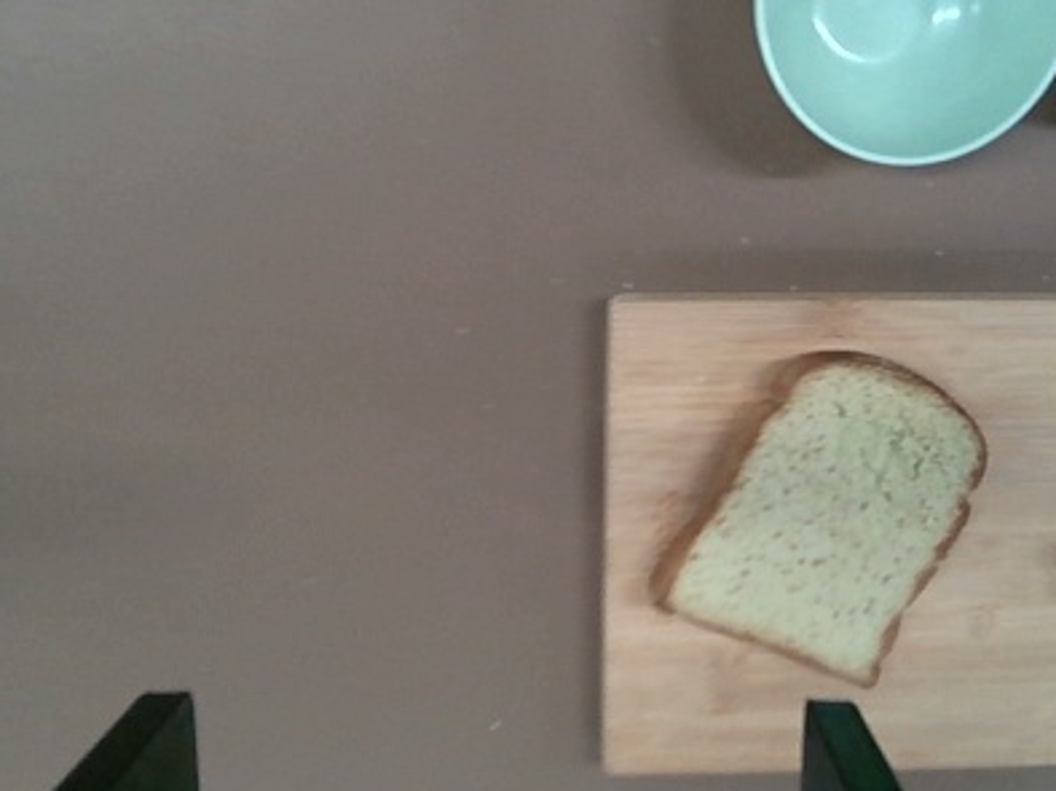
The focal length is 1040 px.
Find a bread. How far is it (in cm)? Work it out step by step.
Position in the image: (834, 510)
Edge pixels: (758, 639), (909, 370)
Size in the image = √((909 - 758)² + (639 - 370)²) = 308 px
Real size ≈ 13.9 cm
Depth = focal length · real size / size in the image = 1040 · 13.9 / 308 = 46.9 cm
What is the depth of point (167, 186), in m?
0.437
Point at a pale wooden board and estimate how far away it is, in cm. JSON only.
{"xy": [990, 666], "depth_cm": 49.7}
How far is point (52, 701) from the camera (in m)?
0.501
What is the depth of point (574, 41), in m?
0.426
